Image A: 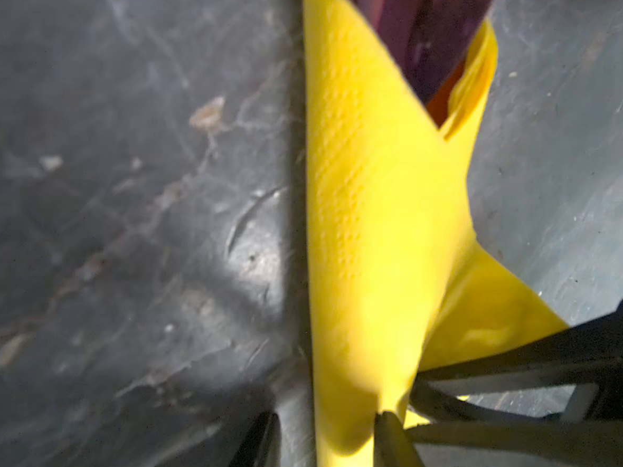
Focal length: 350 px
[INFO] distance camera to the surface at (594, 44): 13 centimetres
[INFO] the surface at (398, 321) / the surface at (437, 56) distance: 6 centimetres
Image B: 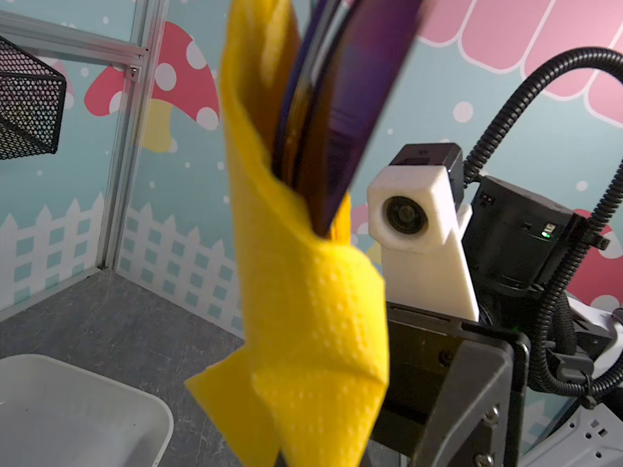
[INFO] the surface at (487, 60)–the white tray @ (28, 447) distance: 82 centimetres
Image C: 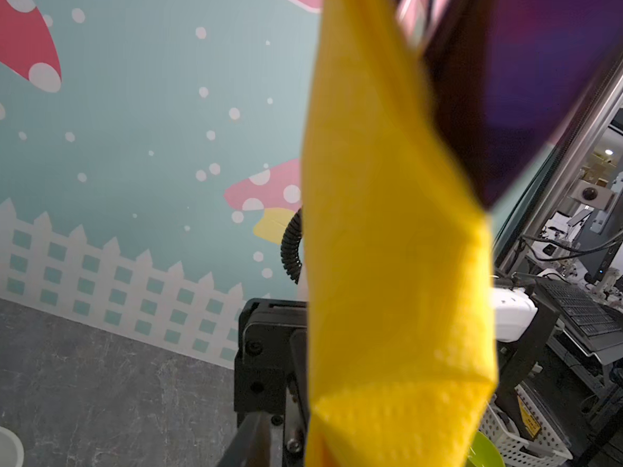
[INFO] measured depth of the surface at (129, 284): 70 centimetres
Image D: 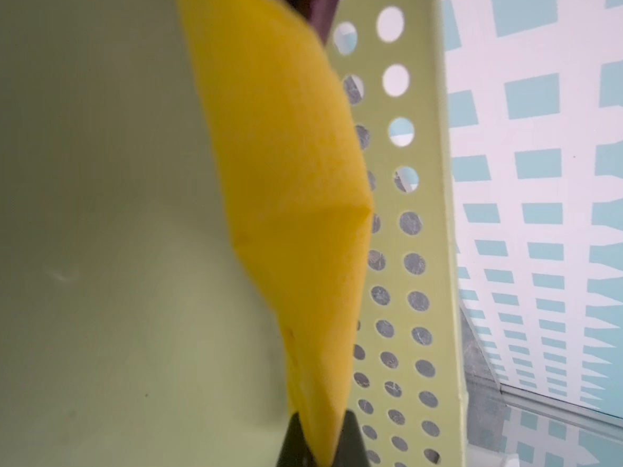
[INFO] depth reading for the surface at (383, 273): 14 centimetres
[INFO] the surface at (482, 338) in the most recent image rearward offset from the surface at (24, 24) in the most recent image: 51 centimetres
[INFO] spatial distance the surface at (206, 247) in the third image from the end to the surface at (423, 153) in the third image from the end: 68 centimetres
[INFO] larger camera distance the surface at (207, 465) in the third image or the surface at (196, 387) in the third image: the surface at (196, 387) in the third image
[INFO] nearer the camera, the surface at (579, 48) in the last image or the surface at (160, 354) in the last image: the surface at (160, 354) in the last image
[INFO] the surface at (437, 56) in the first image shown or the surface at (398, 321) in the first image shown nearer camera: the surface at (437, 56) in the first image shown
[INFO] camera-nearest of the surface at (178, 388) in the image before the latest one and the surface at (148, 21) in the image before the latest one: the surface at (148, 21) in the image before the latest one
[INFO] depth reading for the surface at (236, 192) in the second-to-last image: 64 centimetres
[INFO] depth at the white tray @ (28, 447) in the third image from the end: 45 centimetres
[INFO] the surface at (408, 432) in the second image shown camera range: 18 centimetres
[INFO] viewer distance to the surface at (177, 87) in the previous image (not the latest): 58 centimetres
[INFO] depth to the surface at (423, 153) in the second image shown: 16 centimetres
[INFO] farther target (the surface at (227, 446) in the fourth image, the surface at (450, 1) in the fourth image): the surface at (450, 1) in the fourth image
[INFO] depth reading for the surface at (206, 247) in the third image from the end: 78 centimetres
